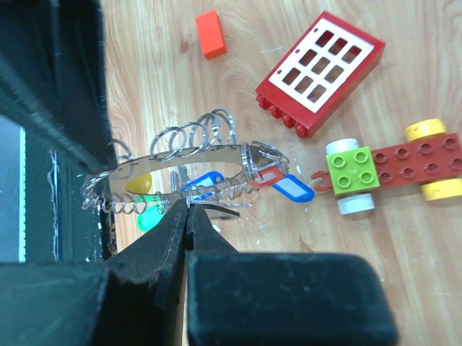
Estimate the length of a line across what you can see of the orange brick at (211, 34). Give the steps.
Real size ≈ 2.6 cm
Opposite edges: (199, 37), (221, 32)
Size in the image = √((221 − 199)² + (37 − 32)²) = 23 px
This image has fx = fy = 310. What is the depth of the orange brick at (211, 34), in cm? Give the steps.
Distance from the camera = focal length × real size / size in the image = 310 × 2.6 / 23 = 35.0 cm
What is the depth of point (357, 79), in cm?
27.4
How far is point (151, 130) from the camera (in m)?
0.364
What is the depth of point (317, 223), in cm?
28.2
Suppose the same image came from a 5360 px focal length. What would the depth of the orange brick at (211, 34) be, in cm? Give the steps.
Distance from the camera = focal length × real size / size in the image = 5360 × 2.6 / 23 = 605.9 cm
